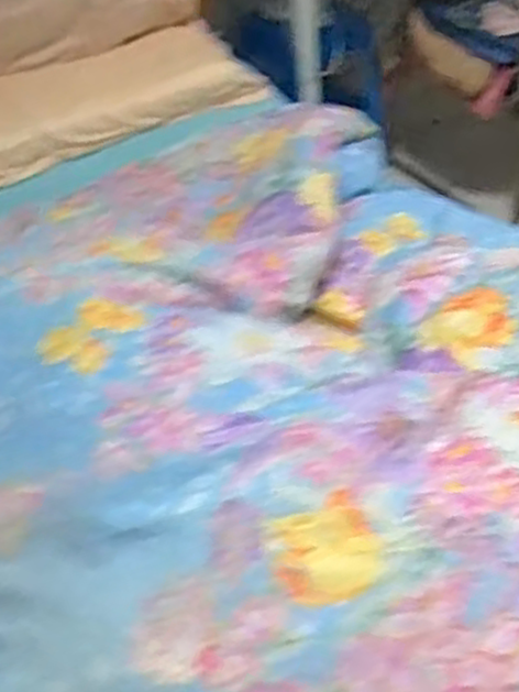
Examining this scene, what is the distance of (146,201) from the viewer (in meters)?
1.542

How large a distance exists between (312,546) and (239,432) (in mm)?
149

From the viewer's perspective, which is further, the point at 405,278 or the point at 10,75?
the point at 10,75

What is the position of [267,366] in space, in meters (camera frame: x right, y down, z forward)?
(0.009, 0.024, 0.904)

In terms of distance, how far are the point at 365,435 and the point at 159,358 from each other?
23.8 cm

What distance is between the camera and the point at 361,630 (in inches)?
26.95

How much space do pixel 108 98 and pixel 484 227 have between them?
869 millimetres

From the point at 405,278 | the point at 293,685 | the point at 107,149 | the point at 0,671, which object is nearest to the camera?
the point at 293,685

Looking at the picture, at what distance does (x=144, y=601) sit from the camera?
28.86 inches

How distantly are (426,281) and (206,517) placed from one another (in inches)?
22.46

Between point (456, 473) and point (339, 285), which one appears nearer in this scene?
point (456, 473)

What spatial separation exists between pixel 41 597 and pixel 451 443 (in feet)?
1.484

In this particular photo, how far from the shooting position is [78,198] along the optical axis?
1551 millimetres

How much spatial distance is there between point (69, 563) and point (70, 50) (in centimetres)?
134.8

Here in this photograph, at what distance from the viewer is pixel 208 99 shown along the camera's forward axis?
5.877 feet

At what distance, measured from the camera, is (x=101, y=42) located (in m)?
1.798

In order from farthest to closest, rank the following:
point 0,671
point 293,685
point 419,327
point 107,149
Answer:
1. point 107,149
2. point 419,327
3. point 0,671
4. point 293,685

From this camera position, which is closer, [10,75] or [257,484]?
[257,484]

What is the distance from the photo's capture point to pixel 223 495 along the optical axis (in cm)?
77.4

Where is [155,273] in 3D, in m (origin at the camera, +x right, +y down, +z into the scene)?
(-0.134, -0.093, 1.063)

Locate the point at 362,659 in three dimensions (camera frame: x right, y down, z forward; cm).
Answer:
(8.6, 26.4, 67.3)

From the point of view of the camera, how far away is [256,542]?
2.411 ft

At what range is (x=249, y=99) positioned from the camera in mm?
1833
